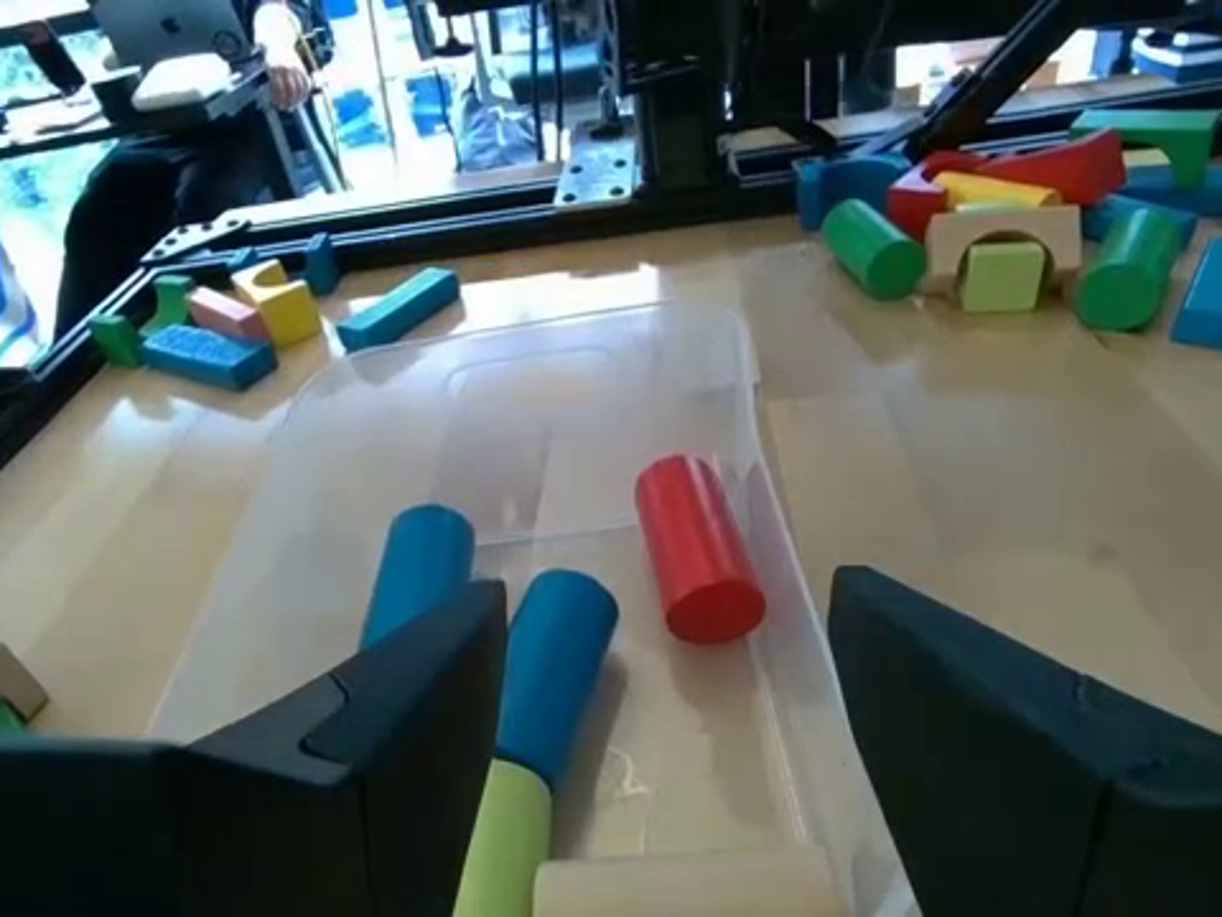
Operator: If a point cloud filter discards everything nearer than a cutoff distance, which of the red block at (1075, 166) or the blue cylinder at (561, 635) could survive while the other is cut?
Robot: the red block
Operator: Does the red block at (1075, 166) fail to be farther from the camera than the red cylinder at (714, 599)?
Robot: no
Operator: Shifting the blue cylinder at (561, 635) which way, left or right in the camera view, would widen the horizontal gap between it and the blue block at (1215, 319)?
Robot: left
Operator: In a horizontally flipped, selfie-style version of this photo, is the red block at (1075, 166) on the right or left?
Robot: left
